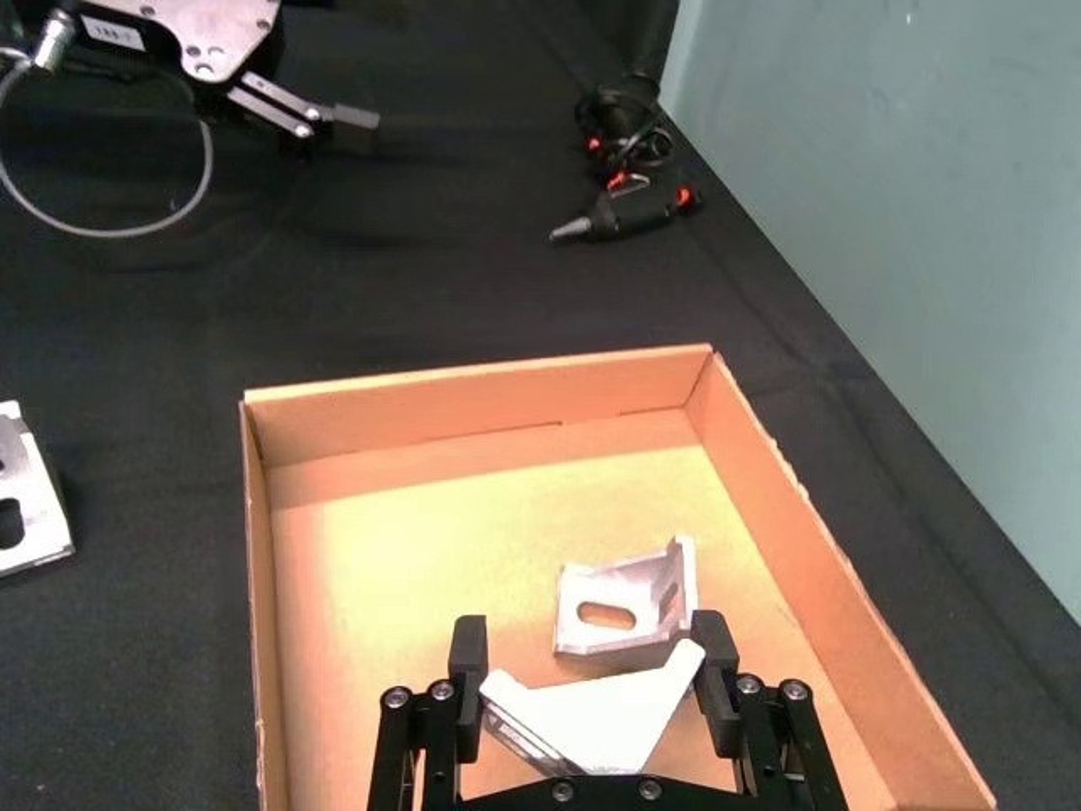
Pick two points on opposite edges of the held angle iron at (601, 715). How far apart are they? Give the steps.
Actual size ≈ 4.1 cm
Endpoints: (493, 733), (681, 702)
Apparent size = sqrt((681 - 493)^2 + (733 - 702)^2) = 191 px
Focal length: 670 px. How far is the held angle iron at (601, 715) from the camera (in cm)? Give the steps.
Distance from the camera = focal length * actual size / apparent size = 670 * 4.1 / 191 = 14.4 cm
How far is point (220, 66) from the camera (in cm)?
26.5
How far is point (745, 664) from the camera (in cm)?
25.4
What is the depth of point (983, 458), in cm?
61.1
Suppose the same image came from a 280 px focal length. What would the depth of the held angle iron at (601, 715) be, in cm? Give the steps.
Distance from the camera = focal length * actual size / apparent size = 280 * 4.1 / 191 = 6.0 cm
